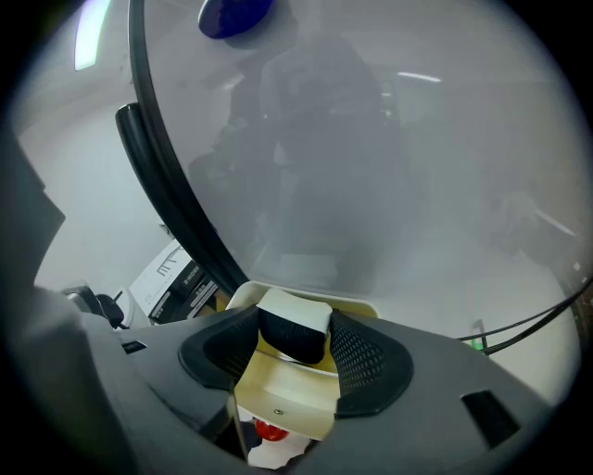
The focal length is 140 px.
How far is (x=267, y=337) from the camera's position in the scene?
0.100m

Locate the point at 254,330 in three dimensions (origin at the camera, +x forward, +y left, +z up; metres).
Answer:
(0.098, 0.035, -0.075)

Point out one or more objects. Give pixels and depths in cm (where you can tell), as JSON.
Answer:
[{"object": "cream whiteboard box", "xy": [283, 404]}, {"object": "eraser", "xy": [295, 327], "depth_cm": 9.3}]

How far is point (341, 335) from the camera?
82mm

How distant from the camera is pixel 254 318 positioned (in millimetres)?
98

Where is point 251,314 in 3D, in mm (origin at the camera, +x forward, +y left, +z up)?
(96, 35, -59)

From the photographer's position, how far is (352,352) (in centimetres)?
6.9

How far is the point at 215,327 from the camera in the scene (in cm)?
6.5

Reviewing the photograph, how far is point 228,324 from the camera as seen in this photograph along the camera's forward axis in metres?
0.072

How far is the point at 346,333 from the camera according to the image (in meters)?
0.077

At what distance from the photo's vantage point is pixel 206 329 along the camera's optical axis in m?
0.061

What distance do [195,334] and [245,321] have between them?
1.44 inches
